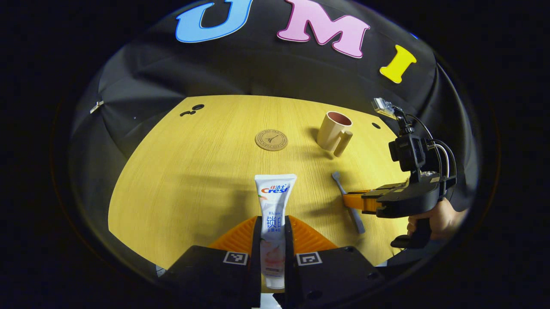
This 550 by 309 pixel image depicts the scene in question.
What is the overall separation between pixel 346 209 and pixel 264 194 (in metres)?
0.218

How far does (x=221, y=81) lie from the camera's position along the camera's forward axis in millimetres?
482

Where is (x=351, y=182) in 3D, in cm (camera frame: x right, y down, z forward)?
(19.2, 6.8, 30.7)

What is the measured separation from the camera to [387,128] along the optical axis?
21.91 inches

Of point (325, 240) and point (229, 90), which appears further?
point (229, 90)

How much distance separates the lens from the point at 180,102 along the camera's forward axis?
0.500 metres

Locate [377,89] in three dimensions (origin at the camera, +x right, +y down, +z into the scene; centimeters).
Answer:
(49.8, -38.0, 44.9)

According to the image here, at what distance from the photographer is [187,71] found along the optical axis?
385 mm

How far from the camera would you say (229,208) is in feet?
0.740

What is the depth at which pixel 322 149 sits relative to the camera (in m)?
0.383

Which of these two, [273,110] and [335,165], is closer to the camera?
[335,165]

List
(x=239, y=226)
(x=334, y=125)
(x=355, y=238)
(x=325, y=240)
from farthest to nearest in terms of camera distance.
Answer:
(x=334, y=125) → (x=355, y=238) → (x=239, y=226) → (x=325, y=240)

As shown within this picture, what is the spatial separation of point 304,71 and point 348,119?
1.020 ft

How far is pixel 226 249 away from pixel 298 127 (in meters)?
0.431

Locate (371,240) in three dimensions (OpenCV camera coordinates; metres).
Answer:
(0.208, 0.203, 0.192)

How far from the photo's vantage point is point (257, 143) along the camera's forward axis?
1.178 ft

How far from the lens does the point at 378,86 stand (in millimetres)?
429

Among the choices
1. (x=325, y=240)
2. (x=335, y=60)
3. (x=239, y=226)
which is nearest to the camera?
(x=325, y=240)

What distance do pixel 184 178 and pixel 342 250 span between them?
307 mm

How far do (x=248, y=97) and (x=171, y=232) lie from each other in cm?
62.9

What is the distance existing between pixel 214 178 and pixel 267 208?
0.587 feet

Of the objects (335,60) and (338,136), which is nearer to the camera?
(338,136)

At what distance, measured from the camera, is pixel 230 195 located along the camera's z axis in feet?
0.806
